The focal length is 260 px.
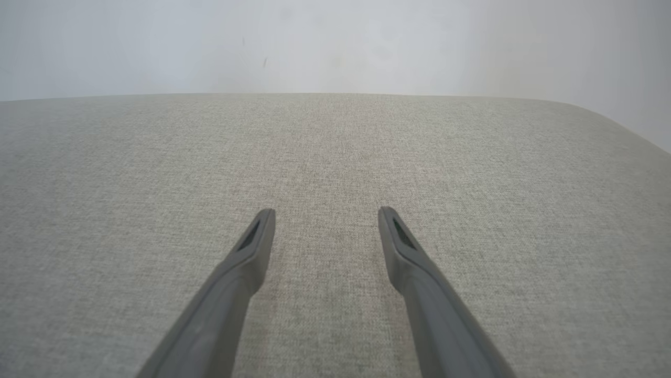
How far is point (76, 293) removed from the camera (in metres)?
0.109

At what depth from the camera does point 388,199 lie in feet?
0.507

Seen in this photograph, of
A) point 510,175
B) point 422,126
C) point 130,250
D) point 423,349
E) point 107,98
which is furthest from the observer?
point 107,98

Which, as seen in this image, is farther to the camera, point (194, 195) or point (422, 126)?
point (422, 126)

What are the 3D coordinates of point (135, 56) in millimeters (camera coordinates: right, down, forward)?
(-377, -248, 475)

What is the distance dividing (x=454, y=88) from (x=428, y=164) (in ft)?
1.296

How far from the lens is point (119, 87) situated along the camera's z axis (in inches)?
20.16

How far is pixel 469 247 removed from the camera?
0.130 metres

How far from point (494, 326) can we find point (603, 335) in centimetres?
4.6

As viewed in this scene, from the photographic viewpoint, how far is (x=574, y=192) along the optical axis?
0.166 meters

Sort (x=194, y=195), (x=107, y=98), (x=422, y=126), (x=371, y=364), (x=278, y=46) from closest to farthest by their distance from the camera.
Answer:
(x=371, y=364), (x=194, y=195), (x=422, y=126), (x=107, y=98), (x=278, y=46)

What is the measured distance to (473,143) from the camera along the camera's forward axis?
0.211 meters

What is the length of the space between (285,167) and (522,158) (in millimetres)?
180

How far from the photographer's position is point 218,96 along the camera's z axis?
1.016 ft

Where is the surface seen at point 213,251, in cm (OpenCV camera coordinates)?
(-5.9, 3.1, 12.6)

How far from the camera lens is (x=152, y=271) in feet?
0.386

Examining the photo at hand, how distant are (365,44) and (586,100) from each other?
46.2cm

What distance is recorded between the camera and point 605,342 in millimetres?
97

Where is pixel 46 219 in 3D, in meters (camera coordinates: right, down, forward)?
(-0.166, 0.019, 0.141)

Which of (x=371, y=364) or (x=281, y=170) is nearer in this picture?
(x=371, y=364)

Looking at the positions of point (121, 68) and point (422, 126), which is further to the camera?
point (121, 68)

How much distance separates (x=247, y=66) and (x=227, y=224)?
43.9 centimetres

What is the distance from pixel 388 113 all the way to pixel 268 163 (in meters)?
0.138
